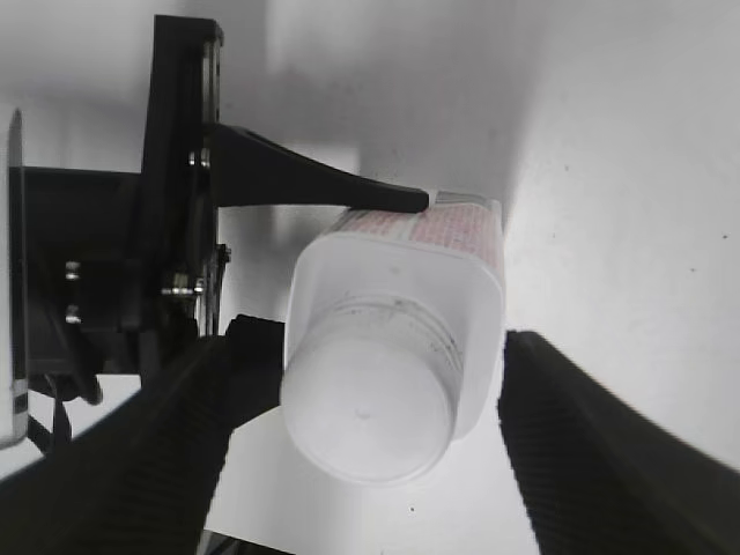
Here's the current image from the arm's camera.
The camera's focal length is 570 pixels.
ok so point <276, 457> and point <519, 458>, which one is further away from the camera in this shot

Point <276, 457>

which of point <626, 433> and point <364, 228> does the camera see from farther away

Point <364, 228>

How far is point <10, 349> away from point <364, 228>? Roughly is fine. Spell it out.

Eight centimetres

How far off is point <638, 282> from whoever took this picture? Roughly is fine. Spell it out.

Twenty-three centimetres

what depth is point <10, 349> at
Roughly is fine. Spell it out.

Eleven centimetres

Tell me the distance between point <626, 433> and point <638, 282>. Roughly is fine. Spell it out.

Sixteen centimetres

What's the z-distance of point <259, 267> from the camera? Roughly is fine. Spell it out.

Twenty-six centimetres

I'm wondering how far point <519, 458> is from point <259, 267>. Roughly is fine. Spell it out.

Eighteen centimetres

